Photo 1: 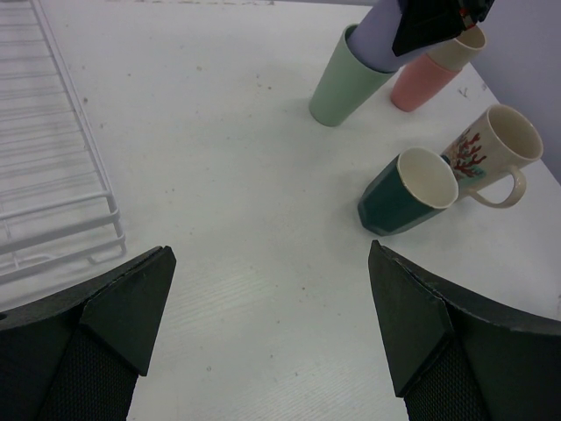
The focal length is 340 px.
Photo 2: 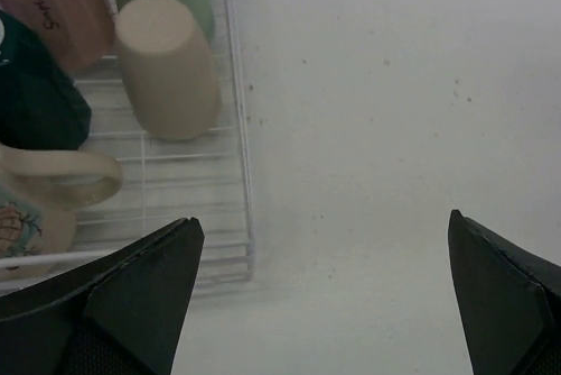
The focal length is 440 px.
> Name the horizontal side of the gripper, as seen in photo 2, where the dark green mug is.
Left
